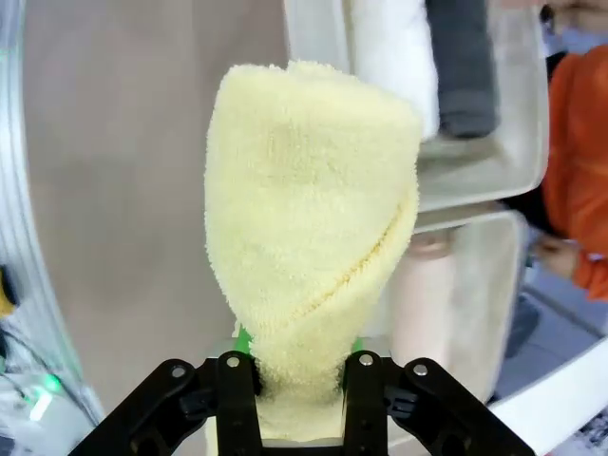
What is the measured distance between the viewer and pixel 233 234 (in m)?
0.103

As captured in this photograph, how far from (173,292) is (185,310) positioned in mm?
27

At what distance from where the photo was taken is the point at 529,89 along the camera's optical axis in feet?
0.910

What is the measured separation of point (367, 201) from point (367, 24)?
27.8cm

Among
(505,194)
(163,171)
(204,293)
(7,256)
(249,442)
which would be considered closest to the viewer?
(249,442)

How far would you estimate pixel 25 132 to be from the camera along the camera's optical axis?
28.4 centimetres

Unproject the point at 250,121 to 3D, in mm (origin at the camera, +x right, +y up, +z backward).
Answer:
(-15, 31, -90)

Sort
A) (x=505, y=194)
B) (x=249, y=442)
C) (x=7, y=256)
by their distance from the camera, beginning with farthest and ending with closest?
(x=7, y=256), (x=505, y=194), (x=249, y=442)

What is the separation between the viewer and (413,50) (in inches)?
11.19

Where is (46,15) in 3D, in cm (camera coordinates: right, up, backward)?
(-29.5, 24.9, -25.1)

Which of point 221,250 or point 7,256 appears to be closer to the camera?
point 221,250

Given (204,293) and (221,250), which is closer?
(221,250)

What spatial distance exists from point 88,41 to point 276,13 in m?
0.208

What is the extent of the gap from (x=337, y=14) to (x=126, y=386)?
0.525m

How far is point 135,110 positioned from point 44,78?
0.416ft

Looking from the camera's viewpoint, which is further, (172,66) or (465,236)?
(465,236)

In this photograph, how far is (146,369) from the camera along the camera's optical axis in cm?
39.4

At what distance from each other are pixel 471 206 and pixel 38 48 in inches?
19.73

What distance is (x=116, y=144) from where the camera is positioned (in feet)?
1.042

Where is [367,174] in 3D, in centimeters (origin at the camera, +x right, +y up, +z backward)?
(1.6, 1.6, -8.9)

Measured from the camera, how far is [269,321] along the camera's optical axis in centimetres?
10.6

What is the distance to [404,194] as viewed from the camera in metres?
0.098

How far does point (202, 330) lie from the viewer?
39.7 cm
